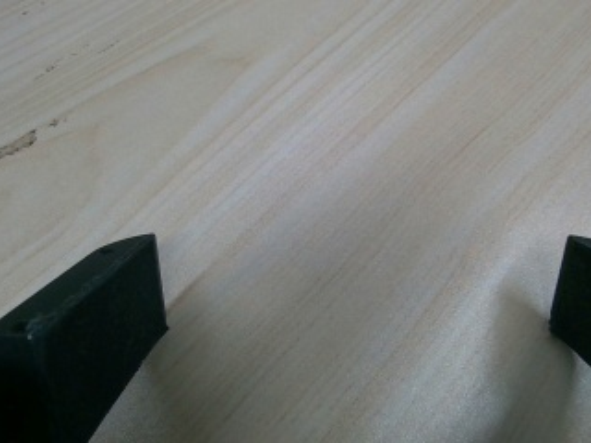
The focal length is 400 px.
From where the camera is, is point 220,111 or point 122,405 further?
point 220,111

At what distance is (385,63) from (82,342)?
119 millimetres

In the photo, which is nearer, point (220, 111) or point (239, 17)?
point (220, 111)

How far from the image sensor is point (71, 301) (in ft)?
0.20

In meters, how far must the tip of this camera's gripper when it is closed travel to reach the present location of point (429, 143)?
0.04

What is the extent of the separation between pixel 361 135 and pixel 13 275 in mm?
101

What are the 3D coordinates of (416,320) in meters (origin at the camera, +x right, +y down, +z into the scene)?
(0.029, 0.024, 0.094)

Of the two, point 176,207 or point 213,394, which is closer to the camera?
point 213,394

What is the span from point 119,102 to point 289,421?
109 millimetres

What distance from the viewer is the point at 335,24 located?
144 millimetres

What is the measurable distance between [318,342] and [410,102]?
8.0cm

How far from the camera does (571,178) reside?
109mm

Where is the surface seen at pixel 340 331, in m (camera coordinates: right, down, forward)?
(0.011, 0.026, 0.094)

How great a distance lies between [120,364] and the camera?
2.84 inches

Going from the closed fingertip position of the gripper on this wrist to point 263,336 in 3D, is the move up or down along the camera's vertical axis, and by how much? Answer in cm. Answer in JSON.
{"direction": "down", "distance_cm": 2.1}

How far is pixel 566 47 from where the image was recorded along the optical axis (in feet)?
0.44

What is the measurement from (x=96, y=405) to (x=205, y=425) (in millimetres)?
29

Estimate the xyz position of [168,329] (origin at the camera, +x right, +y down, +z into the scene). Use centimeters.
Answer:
(-3.0, 2.6, 9.7)

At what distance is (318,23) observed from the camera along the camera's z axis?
0.14 metres

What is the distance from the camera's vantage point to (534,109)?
0.398 feet

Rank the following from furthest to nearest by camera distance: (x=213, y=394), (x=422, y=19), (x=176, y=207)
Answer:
1. (x=422, y=19)
2. (x=176, y=207)
3. (x=213, y=394)

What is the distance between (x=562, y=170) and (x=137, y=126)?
128mm

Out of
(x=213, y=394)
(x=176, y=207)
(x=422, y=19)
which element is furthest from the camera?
(x=422, y=19)

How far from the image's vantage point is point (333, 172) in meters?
0.12

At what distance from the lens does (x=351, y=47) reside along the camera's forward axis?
13.8 centimetres

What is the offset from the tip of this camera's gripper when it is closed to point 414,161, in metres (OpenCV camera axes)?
(0.017, -0.024, 0.003)

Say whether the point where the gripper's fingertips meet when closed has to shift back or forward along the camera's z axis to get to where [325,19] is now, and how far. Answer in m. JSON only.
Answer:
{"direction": "forward", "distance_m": 0.034}
